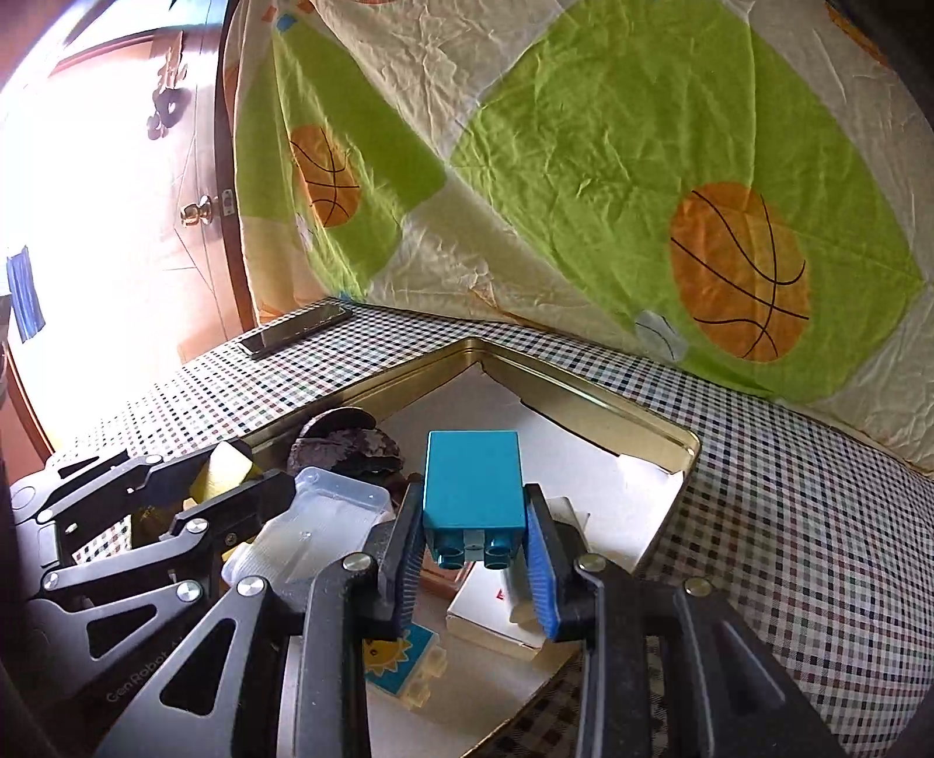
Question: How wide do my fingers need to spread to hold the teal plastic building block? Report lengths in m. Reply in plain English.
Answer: For the teal plastic building block, the width is 0.032 m.

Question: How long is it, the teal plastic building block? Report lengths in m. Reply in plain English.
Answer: End to end, the teal plastic building block spans about 0.045 m.

